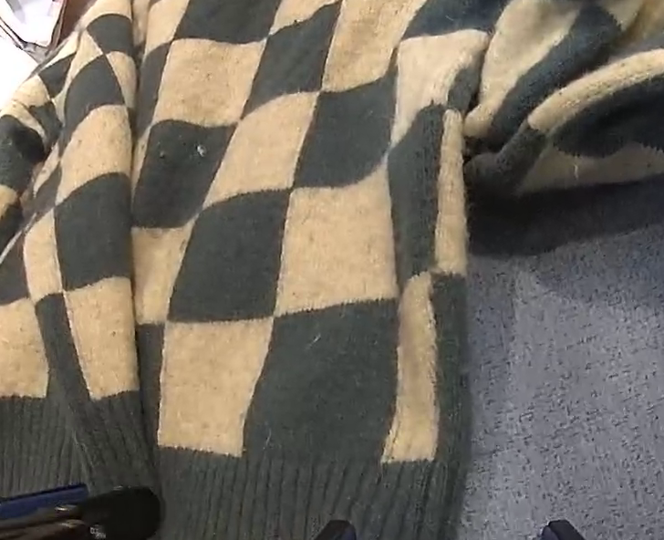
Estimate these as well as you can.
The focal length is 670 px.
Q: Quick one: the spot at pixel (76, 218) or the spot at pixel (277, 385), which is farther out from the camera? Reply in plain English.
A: Of the spot at pixel (277, 385) and the spot at pixel (76, 218), the one with the larger depth is the spot at pixel (76, 218).
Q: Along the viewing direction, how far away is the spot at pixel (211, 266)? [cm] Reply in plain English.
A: Looking through the camera, the spot at pixel (211, 266) is about 23.3 cm away.
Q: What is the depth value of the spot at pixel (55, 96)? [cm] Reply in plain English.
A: The spot at pixel (55, 96) appears at a camera distance of 35.8 cm.
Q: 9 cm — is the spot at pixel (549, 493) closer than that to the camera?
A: No
